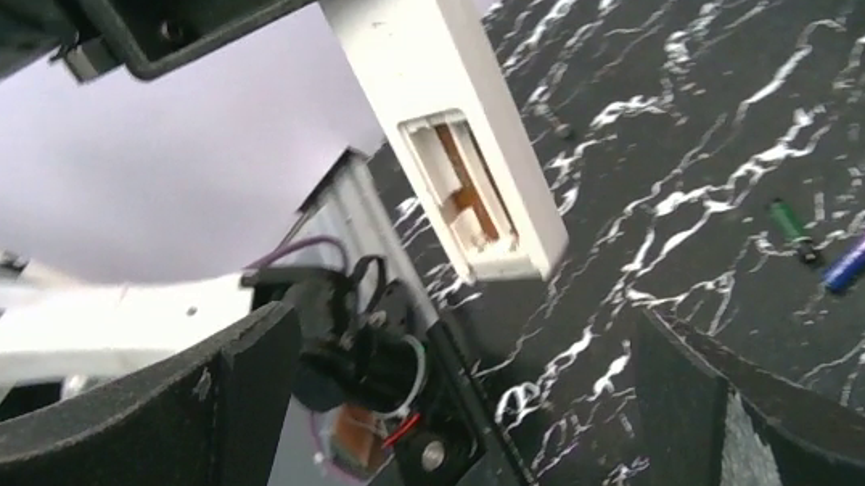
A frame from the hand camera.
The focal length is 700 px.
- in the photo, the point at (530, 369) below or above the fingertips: below
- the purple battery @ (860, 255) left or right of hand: right
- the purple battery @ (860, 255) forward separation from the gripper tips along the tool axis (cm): 13.5
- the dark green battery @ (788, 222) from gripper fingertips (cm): 29.6
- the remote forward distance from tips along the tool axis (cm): 7.3
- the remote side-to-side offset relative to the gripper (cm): left by 0.8
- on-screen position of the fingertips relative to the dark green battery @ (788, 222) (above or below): below
